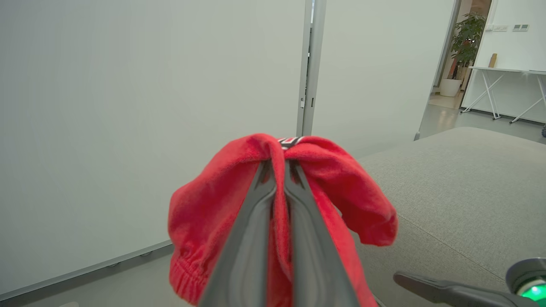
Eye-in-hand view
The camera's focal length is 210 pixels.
Q: Out of the surface at [59, 272] and the surface at [460, 117], which one is the farther away?
A: That would be the surface at [460, 117].
Q: From where this photo was taken, how far away is the surface at [85, 247]?
A: Around 53.2 cm.
Q: Quick one: depth of the surface at [402, 218]?
A: I'd say 44.0 cm.
Q: Looking at this photo, what's the depth of the surface at [103, 121]?
A: Approximately 46.7 cm.
Q: depth of the surface at [177, 133]
A: I'd estimate 56.9 cm.
